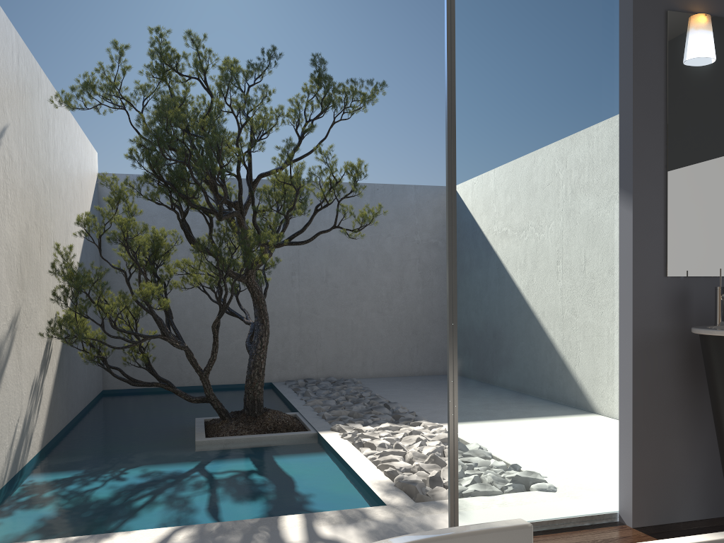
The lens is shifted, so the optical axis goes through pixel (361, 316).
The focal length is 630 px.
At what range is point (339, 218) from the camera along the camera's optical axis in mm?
8714

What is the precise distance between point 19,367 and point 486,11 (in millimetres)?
3636

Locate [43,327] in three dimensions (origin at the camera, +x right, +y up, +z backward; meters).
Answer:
(-2.51, -0.08, -4.92)

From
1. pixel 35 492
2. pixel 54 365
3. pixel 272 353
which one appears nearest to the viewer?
pixel 35 492

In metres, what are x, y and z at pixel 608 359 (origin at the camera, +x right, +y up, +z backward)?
(1.22, -0.21, -3.09)

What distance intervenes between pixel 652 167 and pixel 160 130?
2.93 m

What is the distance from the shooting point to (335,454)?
4.65 meters

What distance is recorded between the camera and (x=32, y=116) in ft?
15.4

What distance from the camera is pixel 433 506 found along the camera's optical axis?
337cm

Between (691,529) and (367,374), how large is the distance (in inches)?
239

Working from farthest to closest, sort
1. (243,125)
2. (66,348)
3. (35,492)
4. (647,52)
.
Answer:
(66,348) > (243,125) > (35,492) > (647,52)

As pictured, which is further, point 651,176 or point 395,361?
point 395,361

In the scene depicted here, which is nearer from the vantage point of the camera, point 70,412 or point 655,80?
point 655,80

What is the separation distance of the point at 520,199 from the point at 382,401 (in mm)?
4111

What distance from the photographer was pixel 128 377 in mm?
5397

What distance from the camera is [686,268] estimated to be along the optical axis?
305cm

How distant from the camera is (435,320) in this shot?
29.9ft

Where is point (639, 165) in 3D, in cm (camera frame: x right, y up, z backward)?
(132, 72, -298)

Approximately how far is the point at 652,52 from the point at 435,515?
2.51m

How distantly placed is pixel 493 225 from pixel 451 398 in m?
0.83

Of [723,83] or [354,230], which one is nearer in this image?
[723,83]

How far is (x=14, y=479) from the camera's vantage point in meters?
4.07

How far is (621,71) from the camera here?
9.94 ft
